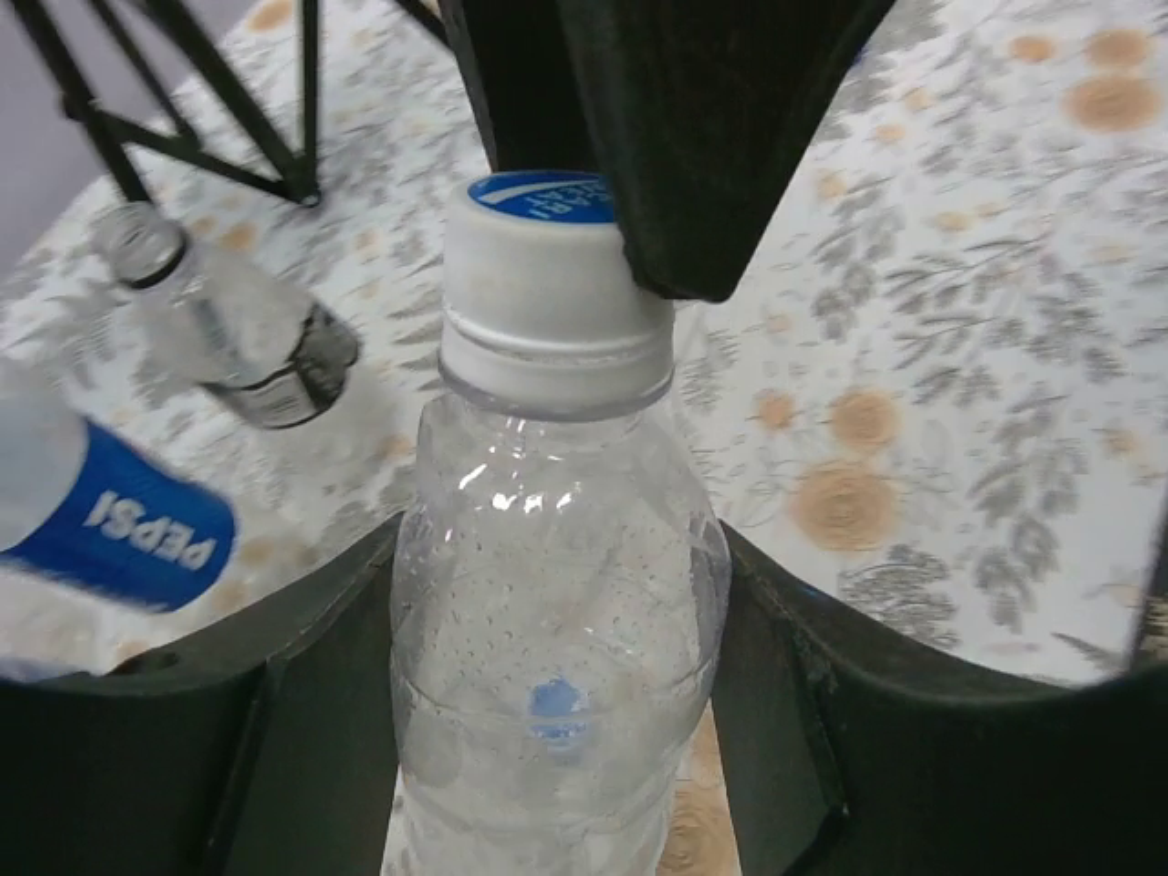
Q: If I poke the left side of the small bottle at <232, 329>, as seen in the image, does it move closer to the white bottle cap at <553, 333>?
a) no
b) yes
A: b)
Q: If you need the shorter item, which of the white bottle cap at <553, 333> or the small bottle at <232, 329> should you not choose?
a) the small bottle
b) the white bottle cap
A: a)
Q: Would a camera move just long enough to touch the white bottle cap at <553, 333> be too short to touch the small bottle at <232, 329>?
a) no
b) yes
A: b)
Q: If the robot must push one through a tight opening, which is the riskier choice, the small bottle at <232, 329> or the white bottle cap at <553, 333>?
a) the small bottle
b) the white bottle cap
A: a)
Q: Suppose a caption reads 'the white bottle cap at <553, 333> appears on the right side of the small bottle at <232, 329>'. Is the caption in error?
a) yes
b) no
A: b)
